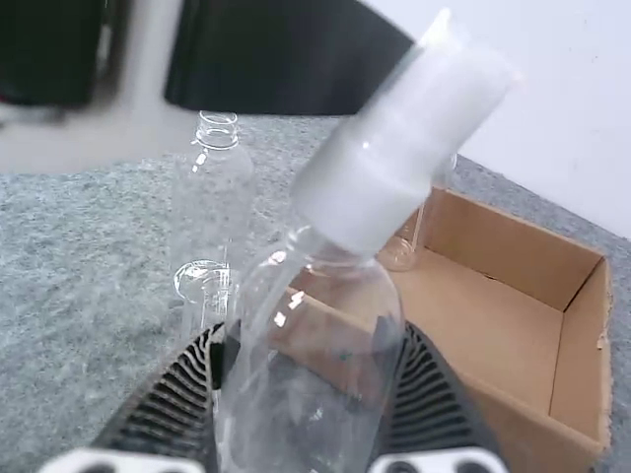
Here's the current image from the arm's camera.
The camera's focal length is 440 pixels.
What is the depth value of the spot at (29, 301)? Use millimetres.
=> Relative to the camera, the spot at (29, 301) sits at a depth of 246 millimetres.
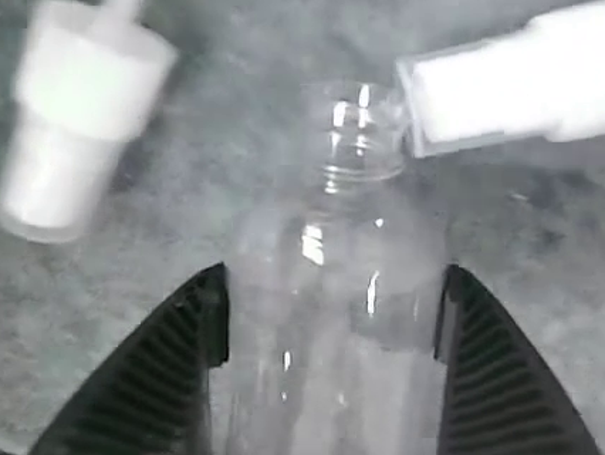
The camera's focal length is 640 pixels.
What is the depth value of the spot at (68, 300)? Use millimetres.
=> Relative to the camera, the spot at (68, 300) sits at a depth of 162 millimetres.
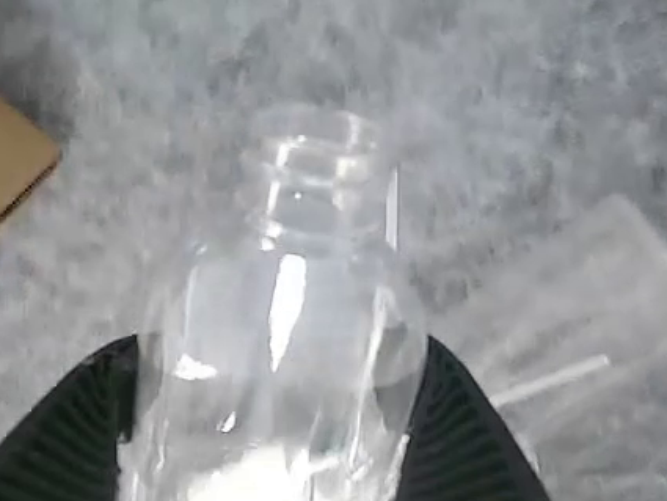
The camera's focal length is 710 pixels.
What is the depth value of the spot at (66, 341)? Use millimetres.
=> Relative to the camera, the spot at (66, 341) sits at a depth of 221 millimetres.
